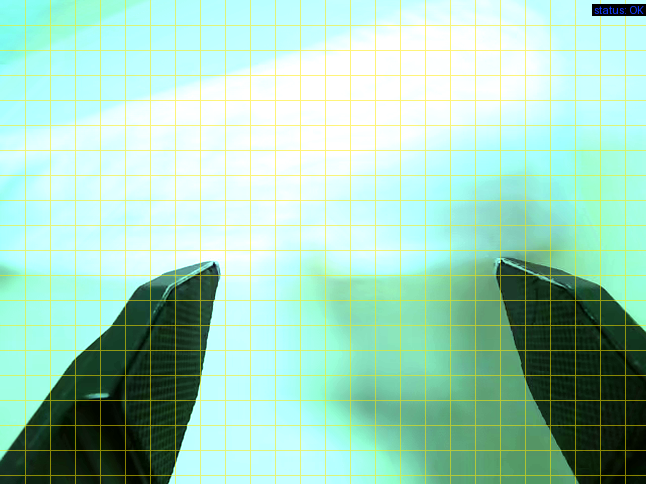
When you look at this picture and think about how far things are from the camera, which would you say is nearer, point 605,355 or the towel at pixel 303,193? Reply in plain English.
Comparing how far point 605,355 and the towel at pixel 303,193 are from the camera, the nearer is point 605,355.

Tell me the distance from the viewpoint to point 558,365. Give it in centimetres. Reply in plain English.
Measured from the camera, point 558,365 is 7 centimetres away.

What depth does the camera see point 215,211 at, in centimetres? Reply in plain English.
The distance from the camera to point 215,211 is 19 centimetres.

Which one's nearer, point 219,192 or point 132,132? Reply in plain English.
Of the two, point 219,192 and point 132,132, the one nearest the camera is point 219,192.

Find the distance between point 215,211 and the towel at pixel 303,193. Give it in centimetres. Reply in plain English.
Measured in 3D, the distance from point 215,211 to the towel at pixel 303,193 is 5 centimetres.

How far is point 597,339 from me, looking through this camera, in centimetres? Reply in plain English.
The estimated depth of point 597,339 from the camera is 6 centimetres.

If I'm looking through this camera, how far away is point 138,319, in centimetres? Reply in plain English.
The range from the camera to point 138,319 is 7 centimetres.

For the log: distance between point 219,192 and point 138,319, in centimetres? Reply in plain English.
As the crow flies, point 219,192 to point 138,319 is 14 centimetres.

